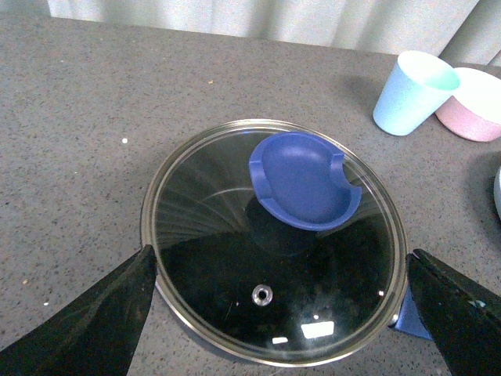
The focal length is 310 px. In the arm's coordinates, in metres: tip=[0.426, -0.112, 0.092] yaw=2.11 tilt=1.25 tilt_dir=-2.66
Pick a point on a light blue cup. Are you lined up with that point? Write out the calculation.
Light blue cup: at (428, 88)
Spot straight below the gripper: (234, 333)
Error right in the image ~ 0.197 m
Error up in the image ~ 0.259 m
Image right, in the arm's axes = (cos(yaw), sin(yaw)) = (cos(2.11), sin(2.11)) = (-0.513, 0.858)
Image up, in the arm's axes = (-sin(yaw), cos(yaw)) = (-0.858, -0.513)
Move = error right * image right + error up * image up = 0.197 * (-0.513, 0.858) + 0.259 * (-0.858, -0.513) = (-0.323, 0.036) m
New position = tip + move = (0.426, -0.112) + (-0.323, 0.036) = (0.103, -0.076) m
Distance to move = sqrt((-0.323)**2 + 0.036**2) = 0.325 m
Lined up (within 0.02 m)? 0.325 >= 0.02, so no
